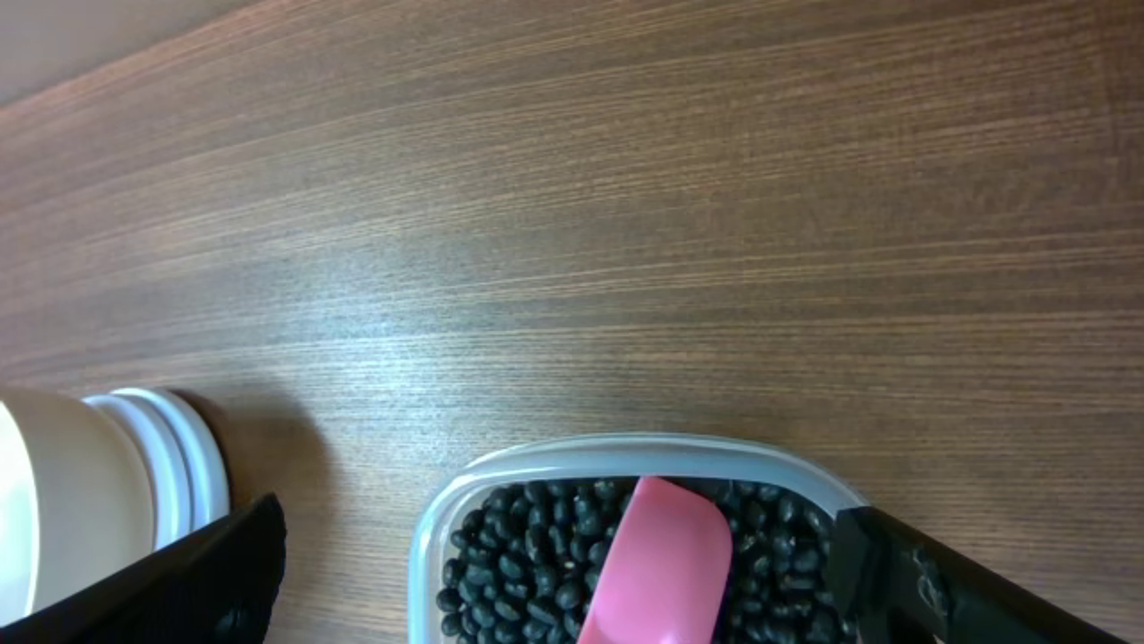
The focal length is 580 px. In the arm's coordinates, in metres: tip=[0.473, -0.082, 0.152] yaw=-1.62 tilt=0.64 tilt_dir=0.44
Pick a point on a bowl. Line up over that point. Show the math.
Bowl: pixel (614, 455)
Where the gripper would land: (665, 468)
Error right in the image ~ -0.017 m
Error up in the image ~ 0.003 m
Image right, in the arm's axes = (cos(yaw), sin(yaw)) = (cos(-1.62), sin(-1.62)) = (-0.049, -0.999)
Image up, in the arm's axes = (-sin(yaw), cos(yaw)) = (0.999, -0.049)
Move = error right * image right + error up * image up = -0.017 * (-0.049, -0.999) + 0.003 * (0.999, -0.049) = (0.004, 0.017) m
New position = tip + move = (0.473, -0.082) + (0.004, 0.017) = (0.477, -0.065) m
Length of the move = sqrt(0.004**2 + 0.017**2) = 0.017 m
Lined up before moving (within 0.02 m)? 0.017 < 0.02, so yes
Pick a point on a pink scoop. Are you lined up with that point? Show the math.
Pink scoop: pixel (656, 598)
Where the gripper would land: (665, 468)
Error right in the image ~ -0.001 m
Error up in the image ~ -0.036 m
Image right, in the arm's axes = (cos(yaw), sin(yaw)) = (cos(-1.62), sin(-1.62)) = (-0.049, -0.999)
Image up, in the arm's axes = (-sin(yaw), cos(yaw)) = (0.999, -0.049)
Move = error right * image right + error up * image up = -0.001 * (-0.049, -0.999) + (-0.036) * (0.999, -0.049) = (-0.036, 0.003) m
New position = tip + move = (0.473, -0.082) + (-0.036, 0.003) = (0.437, -0.079) m
Length of the move = sqrt((-0.036)**2 + 0.003**2) = 0.036 m
Lined up (within 0.02 m)? 0.036 >= 0.02, so no
